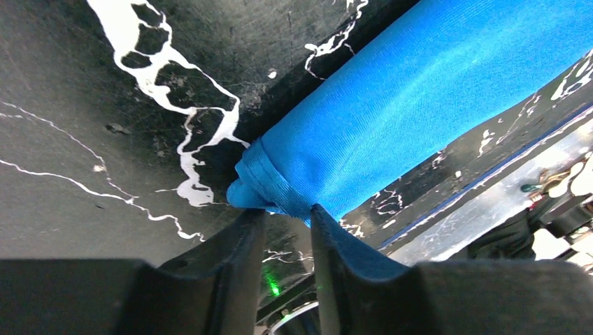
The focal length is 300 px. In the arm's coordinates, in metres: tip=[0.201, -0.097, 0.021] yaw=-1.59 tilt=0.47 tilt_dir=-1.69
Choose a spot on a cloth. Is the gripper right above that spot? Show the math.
Cloth: pixel (468, 54)
Spot straight below the gripper: (279, 195)
Offset right in the picture ≈ 0.058 m
Offset up in the picture ≈ 0.077 m
Picture right, in the arm's axes = (cos(yaw), sin(yaw)) = (cos(-1.59), sin(-1.59)) = (-0.019, -1.000)
Picture up, in the arm's axes = (-sin(yaw), cos(yaw)) = (1.000, -0.019)
Move = offset right × picture right + offset up × picture up = 0.058 × (-0.019, -1.000) + 0.077 × (1.000, -0.019) = (0.076, -0.059) m
New position = tip + move = (0.201, -0.097) + (0.076, -0.059) = (0.277, -0.156) m
Length of the move = √(0.076² + (-0.059)²) = 0.096 m
Lined up (within 0.02 m)? 0.096 ≥ 0.02, so no
